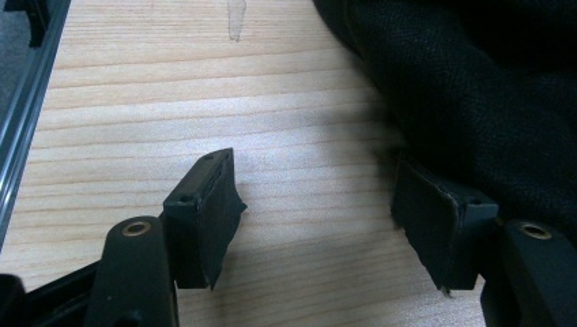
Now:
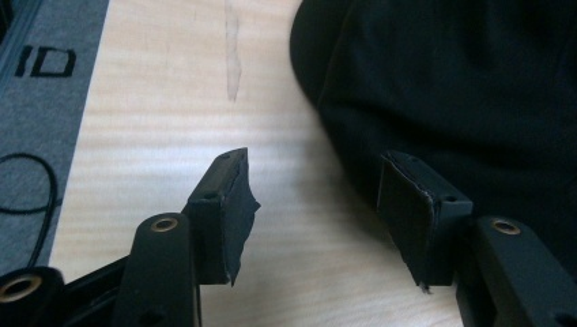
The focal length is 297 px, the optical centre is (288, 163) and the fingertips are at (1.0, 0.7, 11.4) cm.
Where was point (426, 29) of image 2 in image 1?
out of view
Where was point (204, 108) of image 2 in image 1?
[199, 53]
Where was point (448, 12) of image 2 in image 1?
out of view
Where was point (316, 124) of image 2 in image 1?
[347, 64]
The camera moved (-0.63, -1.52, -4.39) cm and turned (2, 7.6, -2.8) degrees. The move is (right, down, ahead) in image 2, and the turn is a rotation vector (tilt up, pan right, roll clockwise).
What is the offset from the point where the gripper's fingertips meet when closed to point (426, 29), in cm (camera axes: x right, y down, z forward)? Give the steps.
Same point in image 1: out of view, so can't triangulate
Depth ~ 16.7 cm
Right of the camera = (x - centre x) * depth / focal length = (426 - 288) * 16.7 / 297 = 7.8 cm
Down from the camera = (y - centre y) * depth / focal length = (29 - 163) * 16.7 / 297 = -7.5 cm
Offset = (right, down, depth) - fingertips = (7.8, -7.5, 16.7) - (1.0, 0.7, 11.4) = (6.8, -8.2, 5.3) cm
Would closing now pinch that exact spot? no
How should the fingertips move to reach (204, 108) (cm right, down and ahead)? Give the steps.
Same point in image 1: (199, 53)
Lens distortion: small
With the camera's turn undone = (199, 53) rotated by (-2, -7.6, 2.8) degrees = (161, 54)
Disparity in y = 54 - 108 = -54 px
Pixels from centre = 54 - 163 = -109 px
Depth = (focal length * move down - pixels from centre * move ahead) / disparity = (297 * (-1.52) - (-109) * (-4.39)) / (-54) = (-451.44 - 478.51) / (-54) = -929.95 / (-54) = 17.2 cm
Right of the camera = (x - centre x) * depth / focal length = (204 - 288) * 17.2 / 297 = -4.9 cm
Down from the camera = (y - centre y) * depth / focal length = (108 - 163) * 17.2 / 297 = -3.2 cm
Offset = (right, down, depth) - fingertips = (-4.9, -3.2, 17.2) - (1.0, 0.7, 11.4) = (-5.9, -3.9, 5.8) cm
Would closing now pinch that exact spot? no
